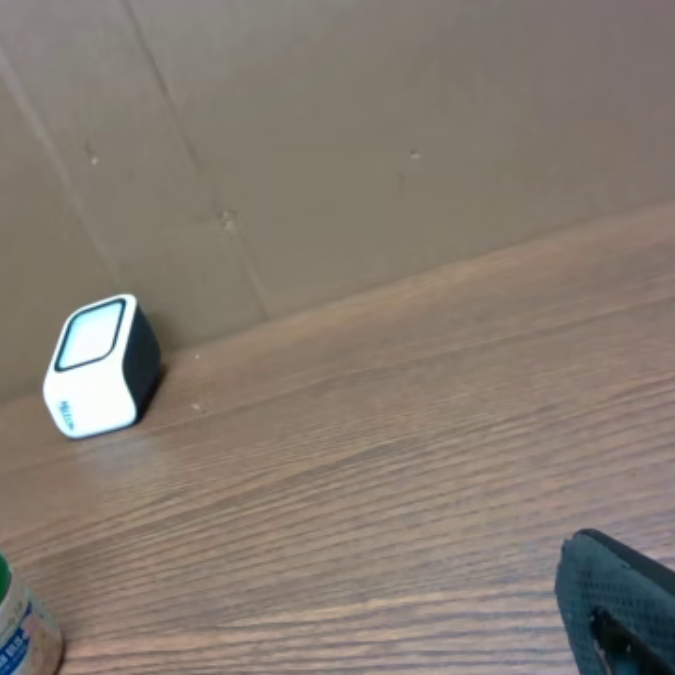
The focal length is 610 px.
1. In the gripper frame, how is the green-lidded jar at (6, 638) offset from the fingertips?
left by 13.7 cm, then down by 20.1 cm, then forward by 14.5 cm
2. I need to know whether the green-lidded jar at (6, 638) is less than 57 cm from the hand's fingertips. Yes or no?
yes
